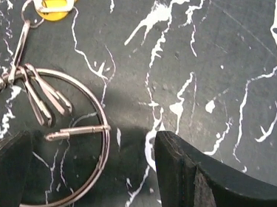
**Question:** I want to know how far the surface at <220, 127> is from the camera. Use cm. A rough figure will do.
**Answer:** 18 cm

**Question:** Depth of the small link at <30, 10> from the viewer, in cm? A rough figure will do.
**Answer:** 17 cm

**Question:** Which of the surface at <248, 101> or the surface at <159, 170> is the shorter distance from the camera?
**Answer:** the surface at <159, 170>

**Question:** Is the surface at <53, 104> less than 26 cm from the camera?
**Answer:** yes

